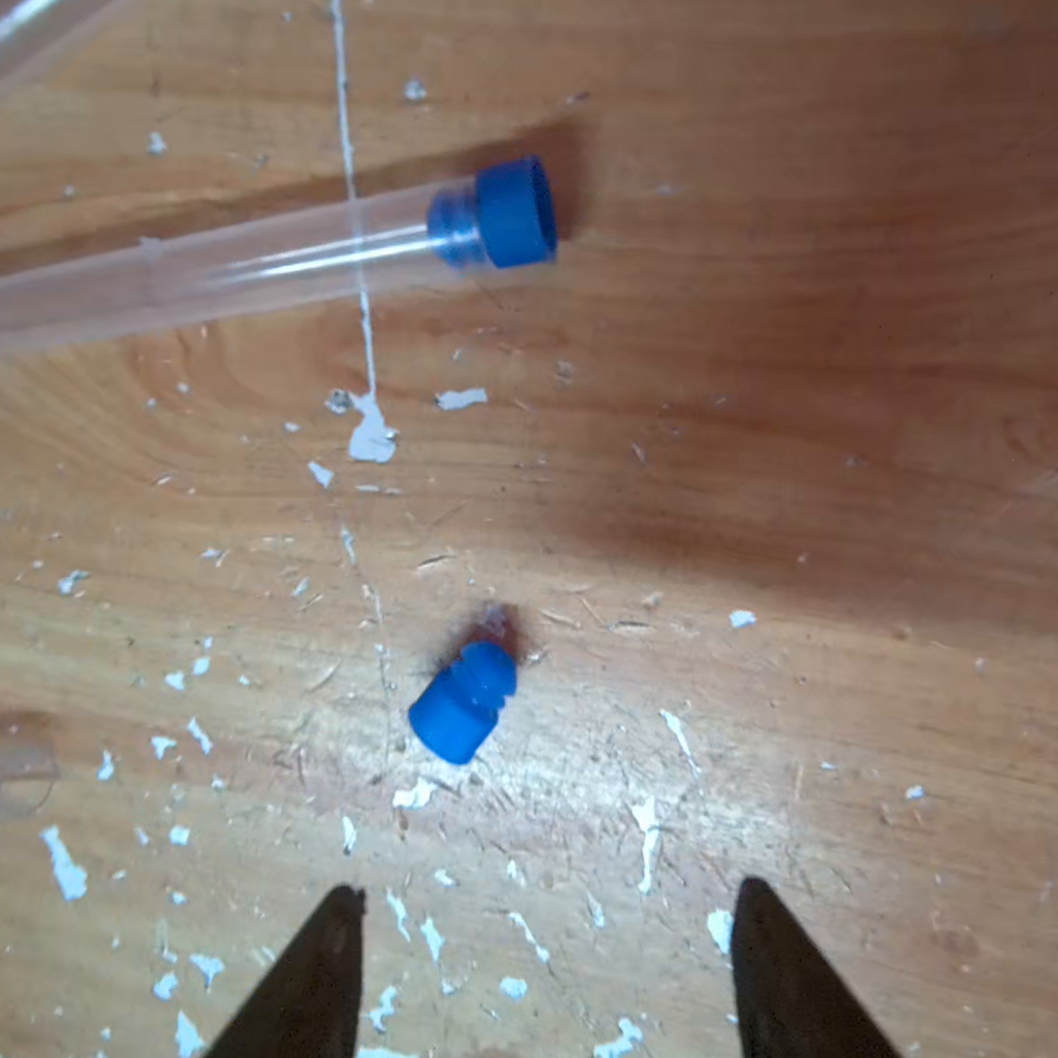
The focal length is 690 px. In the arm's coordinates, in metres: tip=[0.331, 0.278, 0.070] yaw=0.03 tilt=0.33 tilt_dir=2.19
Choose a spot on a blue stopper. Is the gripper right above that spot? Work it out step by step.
Blue stopper: pixel (453, 715)
Where the gripper would land: (605, 732)
Gap right in the picture ≈ -0.028 m
Gap up in the picture ≈ 0.008 m
Picture right, in the arm's axes = (cos(yaw), sin(yaw)) = (cos(0.03), sin(0.03)) = (1.000, 0.030)
Picture up, in the arm's axes = (-sin(yaw), cos(yaw)) = (-0.030, 1.000)
Move = gap right × picture right + gap up × picture up = -0.028 × (1.000, 0.030) + 0.008 × (-0.030, 1.000) = (-0.028, 0.007) m
Goal = tip + move = (0.331, 0.278) + (-0.028, 0.007) = (0.303, 0.285) m
Distance to move = √((-0.028)² + 0.007²) = 0.029 m
Lined up (within 0.02 m)? 0.029 ≥ 0.02, so no
